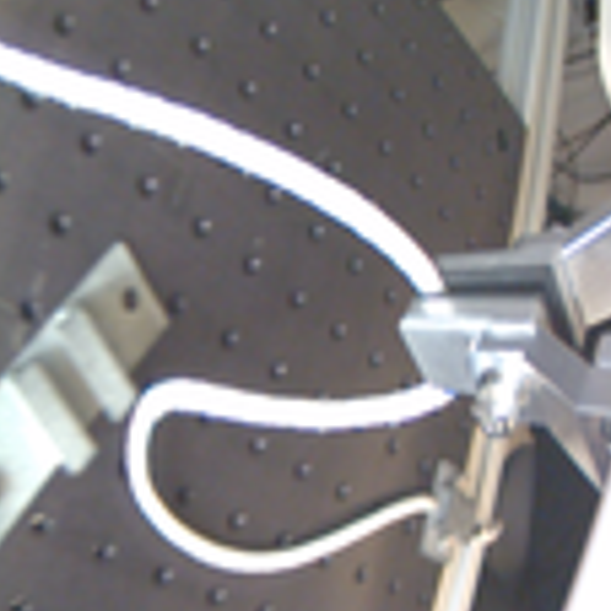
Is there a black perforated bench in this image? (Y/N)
Y
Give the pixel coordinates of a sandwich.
I can't find the sandwich in this picture.
